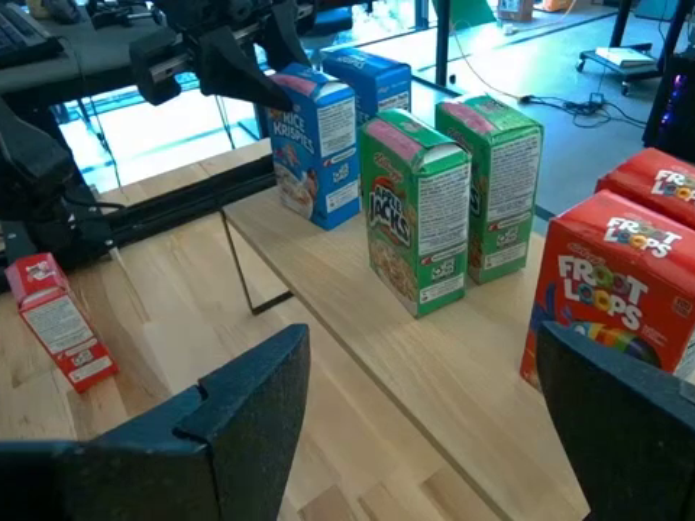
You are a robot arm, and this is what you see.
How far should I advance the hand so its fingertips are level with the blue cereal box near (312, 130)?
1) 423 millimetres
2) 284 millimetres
2

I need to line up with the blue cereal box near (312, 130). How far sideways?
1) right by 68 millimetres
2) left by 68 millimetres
2

